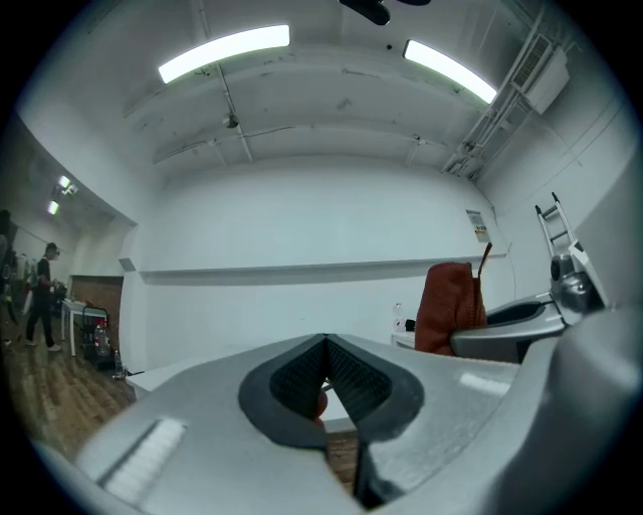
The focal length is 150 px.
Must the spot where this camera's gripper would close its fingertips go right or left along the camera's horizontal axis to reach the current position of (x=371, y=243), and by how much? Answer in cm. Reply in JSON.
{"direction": "right", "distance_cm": 47.0}

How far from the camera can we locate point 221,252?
1.351 meters

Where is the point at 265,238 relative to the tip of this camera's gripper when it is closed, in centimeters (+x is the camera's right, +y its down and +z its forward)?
(-56.3, -23.4, 130.7)

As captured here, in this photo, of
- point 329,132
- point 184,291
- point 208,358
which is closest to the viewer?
point 208,358

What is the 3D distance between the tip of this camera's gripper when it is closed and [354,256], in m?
1.322

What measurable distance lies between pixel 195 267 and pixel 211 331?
68.0 cm

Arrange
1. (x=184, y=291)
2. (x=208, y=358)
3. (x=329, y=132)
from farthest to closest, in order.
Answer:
(x=329, y=132), (x=184, y=291), (x=208, y=358)

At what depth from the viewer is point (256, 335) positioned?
1279 millimetres

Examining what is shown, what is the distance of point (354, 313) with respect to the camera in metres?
1.385

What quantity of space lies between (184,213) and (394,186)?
106.52 inches

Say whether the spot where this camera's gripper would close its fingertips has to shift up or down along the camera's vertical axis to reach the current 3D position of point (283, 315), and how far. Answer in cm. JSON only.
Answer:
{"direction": "down", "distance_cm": 49.3}

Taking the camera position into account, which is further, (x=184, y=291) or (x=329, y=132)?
(x=329, y=132)

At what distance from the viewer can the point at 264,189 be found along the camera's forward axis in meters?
1.619

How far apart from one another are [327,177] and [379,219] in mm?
810

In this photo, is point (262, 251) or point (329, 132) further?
point (329, 132)

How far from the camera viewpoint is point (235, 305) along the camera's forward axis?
135.1 cm

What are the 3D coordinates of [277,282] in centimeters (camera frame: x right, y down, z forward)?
(-44.1, 24.3, 144.1)

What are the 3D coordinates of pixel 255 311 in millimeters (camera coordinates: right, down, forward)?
(-647, 521, 1347)

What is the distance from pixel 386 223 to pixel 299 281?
108.7 cm

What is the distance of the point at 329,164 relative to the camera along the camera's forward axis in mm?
1796

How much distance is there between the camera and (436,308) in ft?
0.462

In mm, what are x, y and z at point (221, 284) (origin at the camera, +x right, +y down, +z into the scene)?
(-1059, 280, 1404)

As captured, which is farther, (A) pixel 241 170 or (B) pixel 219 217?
(A) pixel 241 170

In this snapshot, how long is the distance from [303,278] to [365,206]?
3.326 ft

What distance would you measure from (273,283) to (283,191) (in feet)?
3.346

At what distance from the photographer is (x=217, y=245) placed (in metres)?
1.373

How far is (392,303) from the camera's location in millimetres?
1423
